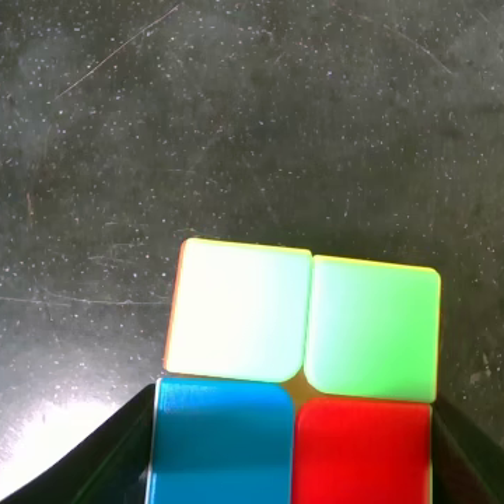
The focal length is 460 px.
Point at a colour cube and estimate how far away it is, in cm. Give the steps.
Location: (284, 314)
Endpoints: (167, 370), (434, 384)
Size in the image = √((434 - 167)² + (384 - 370)²) = 267 px
Real size ≈ 5.2 cm
Distance from the camera = focal length × real size / size in the image = 460 × 5.2 / 267 = 9.0 cm
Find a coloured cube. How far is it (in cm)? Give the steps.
Location: (371, 350)
Endpoints: (368, 397), (380, 263)
Size in the image = √((380 - 368)² + (397 - 263)²) = 135 px
Real size ≈ 2.6 cm
Distance from the camera = focal length × real size / size in the image = 460 × 2.6 / 135 = 8.9 cm
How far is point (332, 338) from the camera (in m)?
0.089
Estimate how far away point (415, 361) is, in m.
0.089
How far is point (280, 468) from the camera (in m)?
0.084
